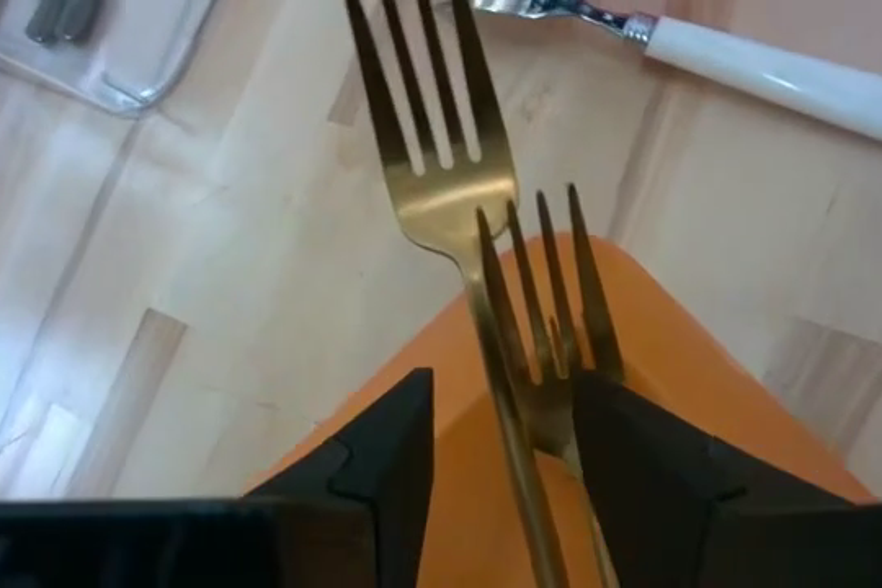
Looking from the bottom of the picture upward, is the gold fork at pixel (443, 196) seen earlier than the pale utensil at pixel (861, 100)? Yes.
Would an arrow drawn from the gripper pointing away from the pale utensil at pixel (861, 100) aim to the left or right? Left.
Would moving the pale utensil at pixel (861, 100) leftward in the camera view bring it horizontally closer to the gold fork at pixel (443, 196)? Yes.
